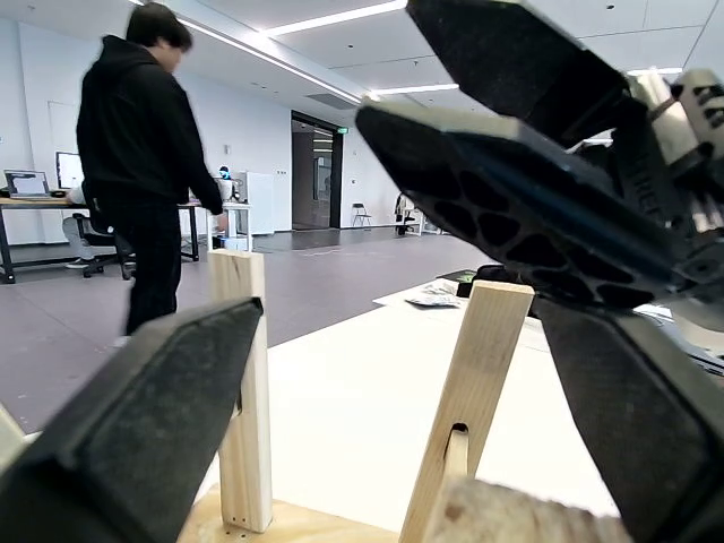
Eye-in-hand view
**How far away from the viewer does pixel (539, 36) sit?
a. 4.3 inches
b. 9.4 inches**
a. 4.3 inches

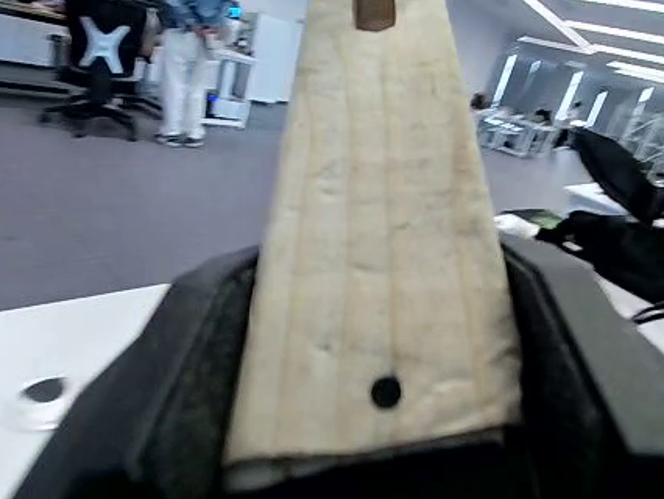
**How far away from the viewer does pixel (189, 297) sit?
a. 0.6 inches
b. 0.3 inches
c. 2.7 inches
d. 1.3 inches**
c. 2.7 inches

